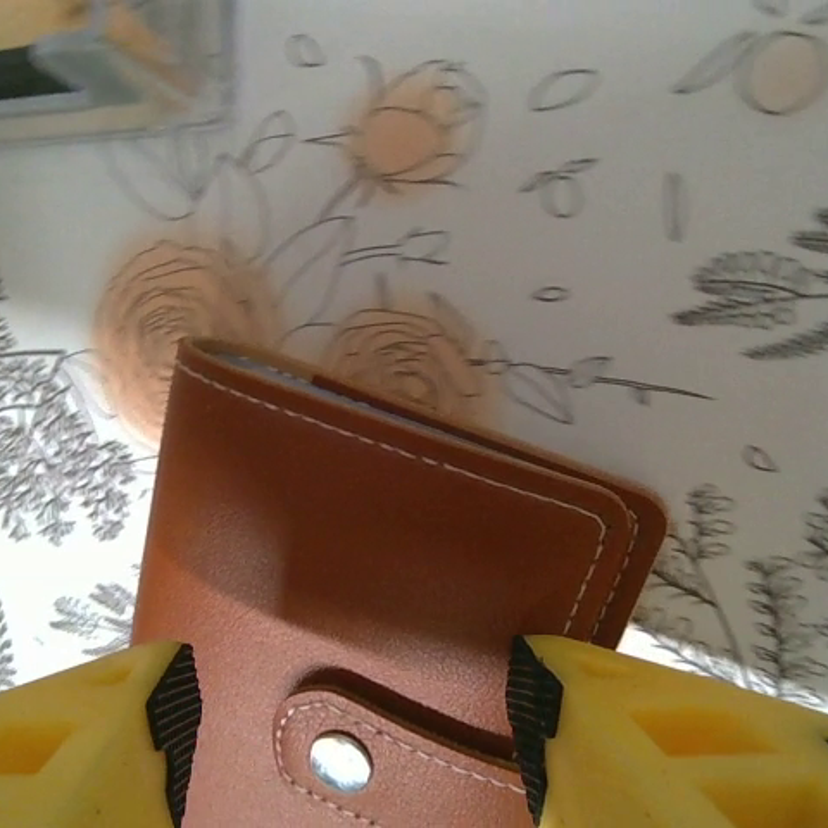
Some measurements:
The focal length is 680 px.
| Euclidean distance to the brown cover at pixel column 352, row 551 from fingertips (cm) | 1.6 |
